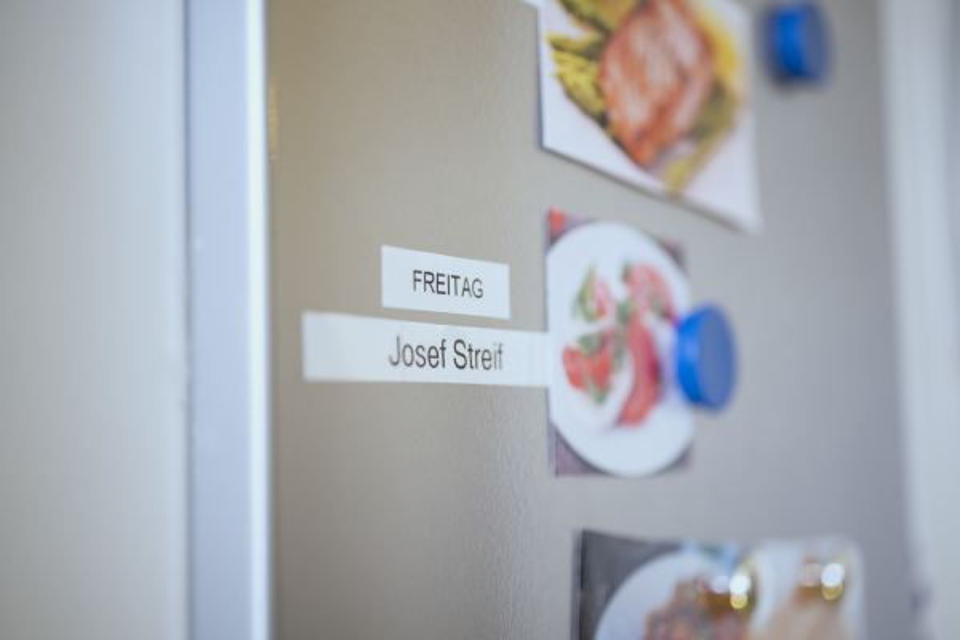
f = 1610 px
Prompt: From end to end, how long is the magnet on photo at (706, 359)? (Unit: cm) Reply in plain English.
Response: The maximum extent of the magnet on photo at (706, 359) is roughly 3.1 centimeters.

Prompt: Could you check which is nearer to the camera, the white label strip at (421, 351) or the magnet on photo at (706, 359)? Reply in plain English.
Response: Looking at the white label strip at (421, 351) and the magnet on photo at (706, 359), what sits nearer the lens is the white label strip.

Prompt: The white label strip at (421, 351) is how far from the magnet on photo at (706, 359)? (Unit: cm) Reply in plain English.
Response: The straight-line distance between the magnet on photo at (706, 359) and the white label strip at (421, 351) is 12.9 centimeters.

